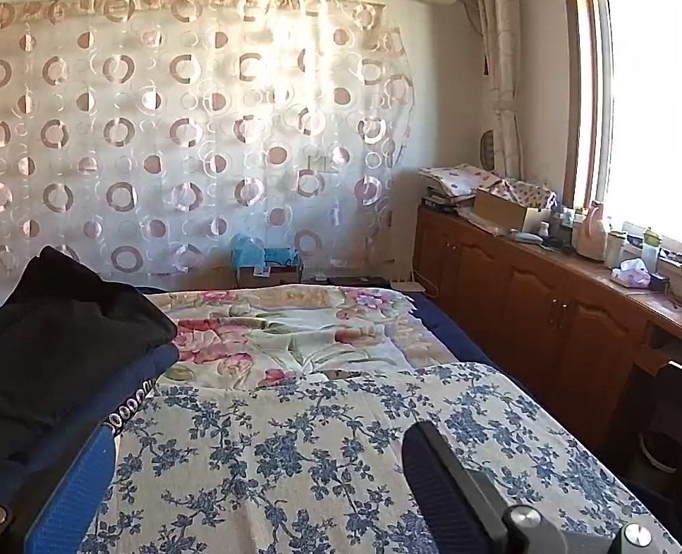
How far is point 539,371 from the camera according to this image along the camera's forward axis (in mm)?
1578

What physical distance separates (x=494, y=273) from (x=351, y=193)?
825 mm

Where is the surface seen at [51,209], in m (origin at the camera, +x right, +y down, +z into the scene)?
(-1.362, -0.359, 1.733)

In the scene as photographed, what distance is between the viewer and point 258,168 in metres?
2.047

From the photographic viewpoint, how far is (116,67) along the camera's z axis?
165.6 cm

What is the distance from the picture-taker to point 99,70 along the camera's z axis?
5.345 feet

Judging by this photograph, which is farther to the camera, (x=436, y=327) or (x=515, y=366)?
(x=515, y=366)

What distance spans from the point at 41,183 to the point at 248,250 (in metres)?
1.087

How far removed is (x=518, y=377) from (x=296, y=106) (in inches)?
62.44

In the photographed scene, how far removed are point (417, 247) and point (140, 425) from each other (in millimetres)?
2129

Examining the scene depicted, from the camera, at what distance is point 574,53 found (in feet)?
5.472

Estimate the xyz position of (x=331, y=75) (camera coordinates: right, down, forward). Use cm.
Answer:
(-1.0, -100.4, 201.5)

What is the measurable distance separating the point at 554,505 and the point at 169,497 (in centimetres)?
37.2

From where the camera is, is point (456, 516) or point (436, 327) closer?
point (456, 516)

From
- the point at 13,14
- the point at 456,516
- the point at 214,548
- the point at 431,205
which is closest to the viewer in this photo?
the point at 456,516

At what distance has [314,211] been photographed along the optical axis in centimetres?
218.8

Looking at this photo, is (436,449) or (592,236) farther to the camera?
(592,236)

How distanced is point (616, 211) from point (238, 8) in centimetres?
194.4

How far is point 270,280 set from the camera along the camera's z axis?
1991mm

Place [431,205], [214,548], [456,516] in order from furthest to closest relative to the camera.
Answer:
[431,205], [214,548], [456,516]

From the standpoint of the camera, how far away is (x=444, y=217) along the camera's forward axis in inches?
85.55

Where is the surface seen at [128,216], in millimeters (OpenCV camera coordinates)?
(-997, -310, 1887)

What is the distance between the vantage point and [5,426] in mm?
223
